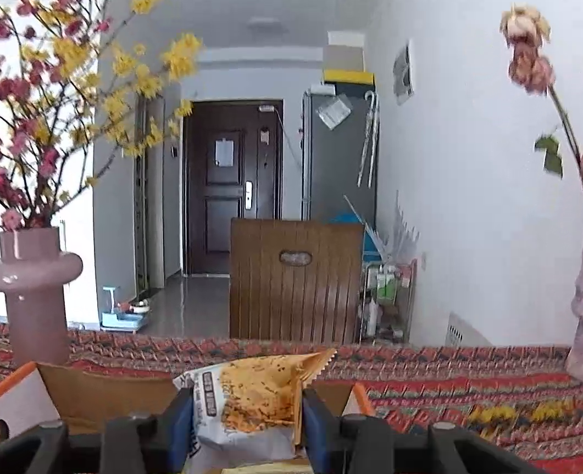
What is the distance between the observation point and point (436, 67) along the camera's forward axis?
1.689m

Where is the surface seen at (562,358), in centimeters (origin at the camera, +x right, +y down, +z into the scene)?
(49.2, 18.9, 58.9)

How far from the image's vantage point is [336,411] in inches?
13.66

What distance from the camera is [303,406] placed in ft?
0.377

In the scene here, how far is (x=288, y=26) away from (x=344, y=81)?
3.364 feet

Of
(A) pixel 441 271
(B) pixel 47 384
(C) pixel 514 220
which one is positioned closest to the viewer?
(B) pixel 47 384

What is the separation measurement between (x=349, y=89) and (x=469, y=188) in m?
1.925

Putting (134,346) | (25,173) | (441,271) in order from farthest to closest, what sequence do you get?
(441,271)
(134,346)
(25,173)

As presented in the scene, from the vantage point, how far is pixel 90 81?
51.4 centimetres

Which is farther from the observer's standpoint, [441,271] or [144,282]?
[144,282]

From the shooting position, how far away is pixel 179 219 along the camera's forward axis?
472.1 centimetres

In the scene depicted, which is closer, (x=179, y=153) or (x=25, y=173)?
(x=25, y=173)

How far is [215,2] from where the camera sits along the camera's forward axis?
10.293 ft

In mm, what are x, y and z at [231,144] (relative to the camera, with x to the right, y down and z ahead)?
(-686, -1101, 4737)

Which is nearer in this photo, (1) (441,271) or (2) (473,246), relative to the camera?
(2) (473,246)

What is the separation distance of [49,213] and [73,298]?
8.376 ft

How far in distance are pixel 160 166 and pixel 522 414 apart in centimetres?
393.3

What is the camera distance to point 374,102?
9.837 feet

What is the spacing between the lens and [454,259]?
1522 millimetres

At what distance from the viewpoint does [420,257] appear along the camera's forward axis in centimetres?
196.0

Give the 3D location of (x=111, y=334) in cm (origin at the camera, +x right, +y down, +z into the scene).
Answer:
(-30.8, 16.0, 63.7)

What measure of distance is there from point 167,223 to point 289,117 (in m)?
1.840

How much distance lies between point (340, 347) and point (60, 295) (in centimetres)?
42.8
